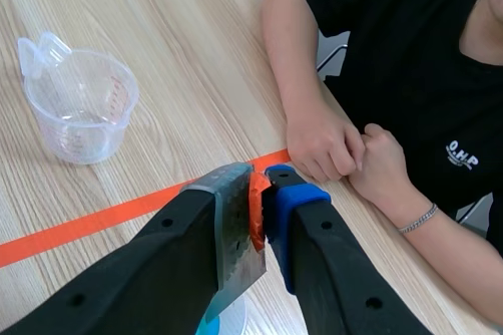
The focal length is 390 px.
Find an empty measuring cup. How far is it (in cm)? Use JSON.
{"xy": [77, 102], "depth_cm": 42.4}
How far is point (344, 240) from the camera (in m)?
0.086
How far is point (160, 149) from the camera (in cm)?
46.1
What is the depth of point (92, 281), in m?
0.068
